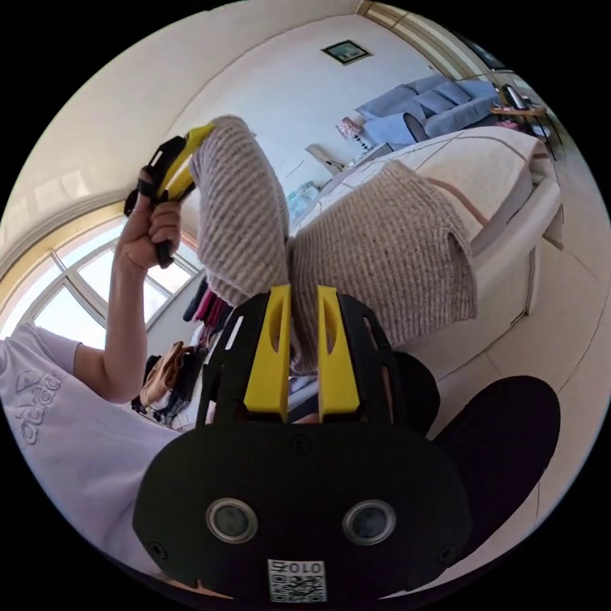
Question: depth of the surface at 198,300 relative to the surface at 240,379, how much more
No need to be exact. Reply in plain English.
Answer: About 0.68 metres.

